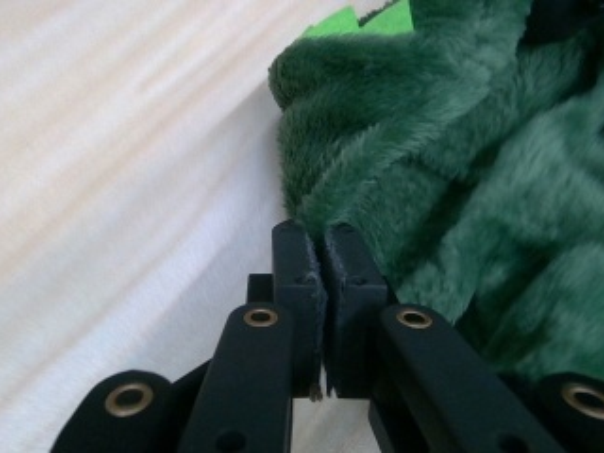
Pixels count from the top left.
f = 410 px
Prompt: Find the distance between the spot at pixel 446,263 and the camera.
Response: 0.093 m

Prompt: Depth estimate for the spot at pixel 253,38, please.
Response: 0.177 m

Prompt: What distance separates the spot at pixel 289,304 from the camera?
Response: 0.076 m

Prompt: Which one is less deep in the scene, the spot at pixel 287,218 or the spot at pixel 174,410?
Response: the spot at pixel 174,410

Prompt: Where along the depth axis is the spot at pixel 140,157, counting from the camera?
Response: 0.149 m

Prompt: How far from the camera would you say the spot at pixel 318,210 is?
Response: 0.094 m

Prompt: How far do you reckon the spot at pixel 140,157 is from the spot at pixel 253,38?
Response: 0.074 m

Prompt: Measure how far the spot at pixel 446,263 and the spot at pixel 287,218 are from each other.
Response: 0.061 m

